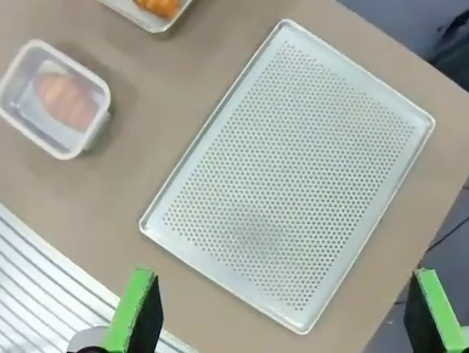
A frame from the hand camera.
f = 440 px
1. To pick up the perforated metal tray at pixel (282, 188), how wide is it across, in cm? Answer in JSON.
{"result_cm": 30.8}
